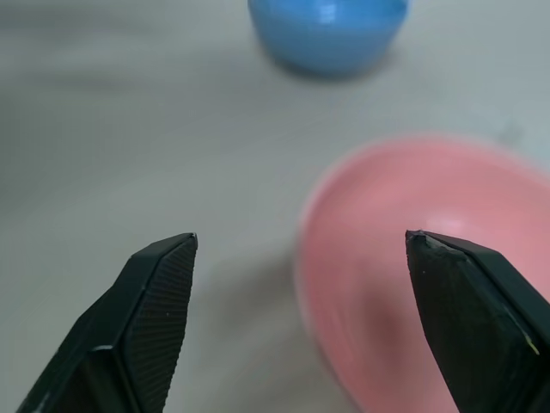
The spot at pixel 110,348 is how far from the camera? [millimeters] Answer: 56 millimeters
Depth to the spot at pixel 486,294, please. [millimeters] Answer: 64 millimeters
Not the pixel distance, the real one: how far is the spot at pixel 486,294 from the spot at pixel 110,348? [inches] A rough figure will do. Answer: 3 inches
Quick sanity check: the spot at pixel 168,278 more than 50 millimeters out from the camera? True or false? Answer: True
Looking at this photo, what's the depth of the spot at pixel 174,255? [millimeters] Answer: 83 millimeters
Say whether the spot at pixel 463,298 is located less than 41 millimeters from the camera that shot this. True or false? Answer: False
